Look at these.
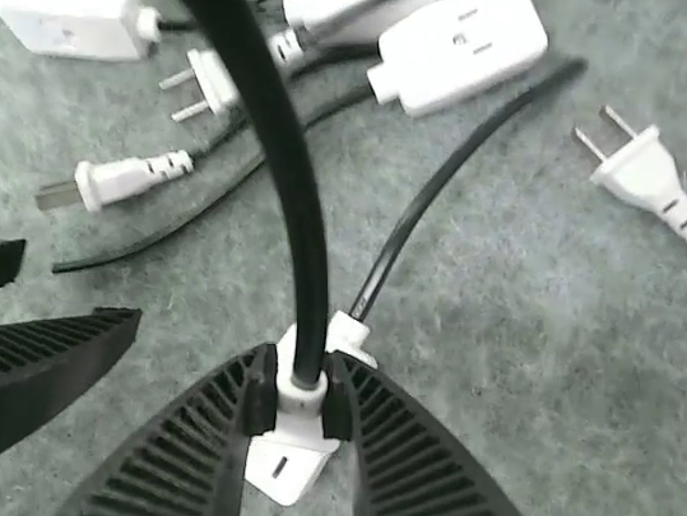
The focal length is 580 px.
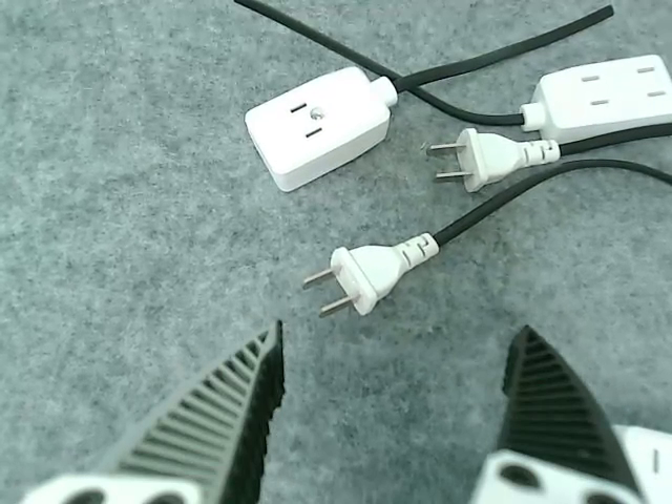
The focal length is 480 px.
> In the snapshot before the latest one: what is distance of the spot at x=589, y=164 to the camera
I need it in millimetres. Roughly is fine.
203
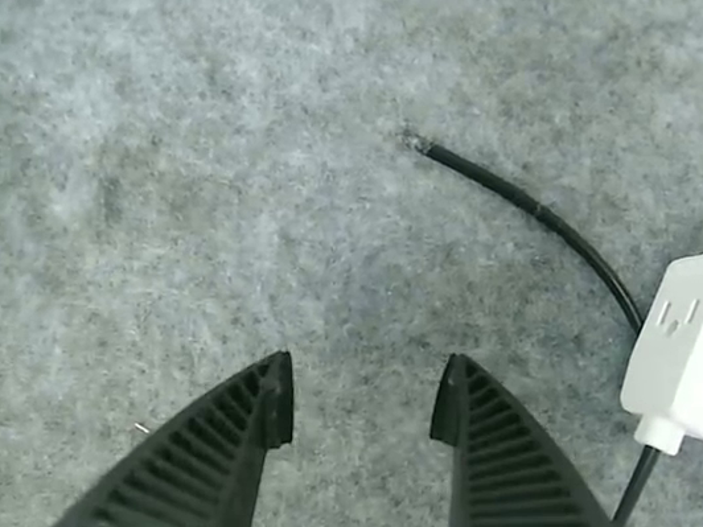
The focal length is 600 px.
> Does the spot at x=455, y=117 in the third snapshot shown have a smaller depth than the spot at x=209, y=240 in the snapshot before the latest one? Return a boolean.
false
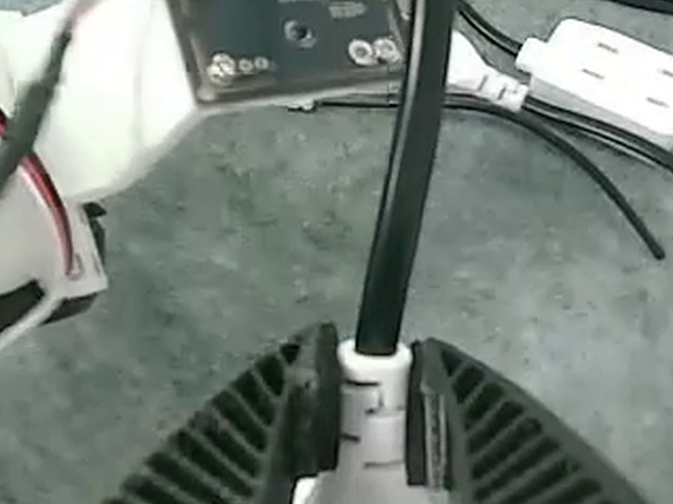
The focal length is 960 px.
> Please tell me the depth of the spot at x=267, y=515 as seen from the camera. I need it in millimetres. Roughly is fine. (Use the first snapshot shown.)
181
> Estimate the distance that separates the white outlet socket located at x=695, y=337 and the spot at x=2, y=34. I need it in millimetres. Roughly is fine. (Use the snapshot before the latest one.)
206
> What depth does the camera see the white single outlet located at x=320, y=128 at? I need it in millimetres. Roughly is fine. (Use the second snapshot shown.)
155
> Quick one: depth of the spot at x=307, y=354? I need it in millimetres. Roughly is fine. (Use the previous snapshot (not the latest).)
173
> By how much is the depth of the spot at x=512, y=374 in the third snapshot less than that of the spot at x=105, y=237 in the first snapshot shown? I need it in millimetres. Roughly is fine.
31
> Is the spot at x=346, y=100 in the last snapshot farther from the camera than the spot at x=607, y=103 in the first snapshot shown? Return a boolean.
true
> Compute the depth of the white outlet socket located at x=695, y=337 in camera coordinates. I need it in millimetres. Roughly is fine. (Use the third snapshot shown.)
156
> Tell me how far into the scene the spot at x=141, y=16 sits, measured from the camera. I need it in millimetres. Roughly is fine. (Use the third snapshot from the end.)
176
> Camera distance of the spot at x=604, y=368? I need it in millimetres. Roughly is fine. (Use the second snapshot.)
161
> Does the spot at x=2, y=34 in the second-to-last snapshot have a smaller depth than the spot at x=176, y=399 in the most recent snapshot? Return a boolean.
true
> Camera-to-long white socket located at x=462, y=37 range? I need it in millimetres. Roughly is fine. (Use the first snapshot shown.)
194
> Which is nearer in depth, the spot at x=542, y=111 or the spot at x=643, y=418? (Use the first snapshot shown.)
spot at x=643, y=418
